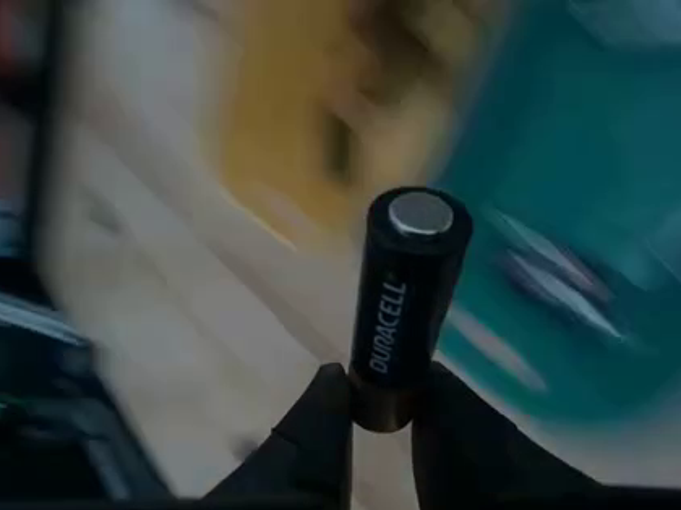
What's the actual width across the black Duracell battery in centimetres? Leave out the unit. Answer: 1.3
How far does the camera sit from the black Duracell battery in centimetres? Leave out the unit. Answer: 7.6
